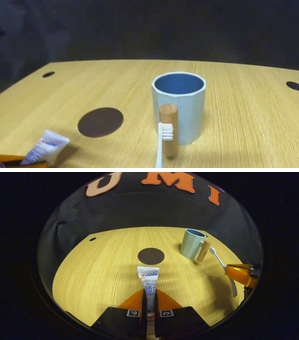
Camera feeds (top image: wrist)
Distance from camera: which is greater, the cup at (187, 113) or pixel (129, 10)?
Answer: It would be pixel (129, 10).
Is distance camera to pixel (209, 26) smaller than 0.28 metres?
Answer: nope
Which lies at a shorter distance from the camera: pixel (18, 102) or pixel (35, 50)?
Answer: Pixel (18, 102) is nearer.
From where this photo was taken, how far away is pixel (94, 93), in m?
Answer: Roughly 0.420 metres from the viewpoint.
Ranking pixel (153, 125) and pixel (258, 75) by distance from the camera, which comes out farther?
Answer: It's pixel (258, 75).
